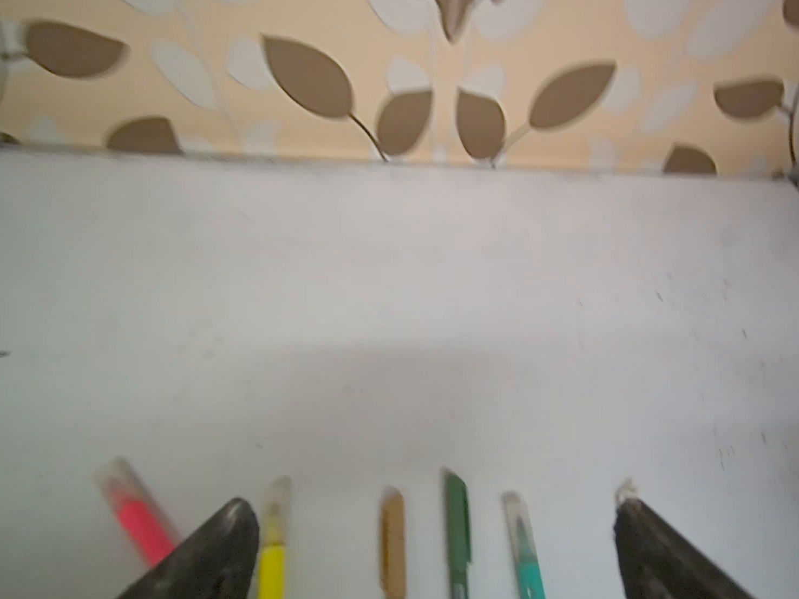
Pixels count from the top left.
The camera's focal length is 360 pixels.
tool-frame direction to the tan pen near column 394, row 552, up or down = Down
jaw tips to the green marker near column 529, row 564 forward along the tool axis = 0.09 meters
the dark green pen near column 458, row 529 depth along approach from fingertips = 0.10 meters
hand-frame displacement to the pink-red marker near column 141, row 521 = Left 0.20 meters, then down 0.14 meters, then forward 0.10 meters
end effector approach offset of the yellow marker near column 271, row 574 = 0.08 meters
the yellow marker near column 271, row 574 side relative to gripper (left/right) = Left
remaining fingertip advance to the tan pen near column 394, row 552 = 0.09 meters
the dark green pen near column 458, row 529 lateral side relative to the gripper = Right
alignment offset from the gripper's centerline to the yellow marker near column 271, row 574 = Left 0.11 meters, then down 0.16 meters
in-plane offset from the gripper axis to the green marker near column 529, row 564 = Right 0.07 meters, then down 0.18 meters
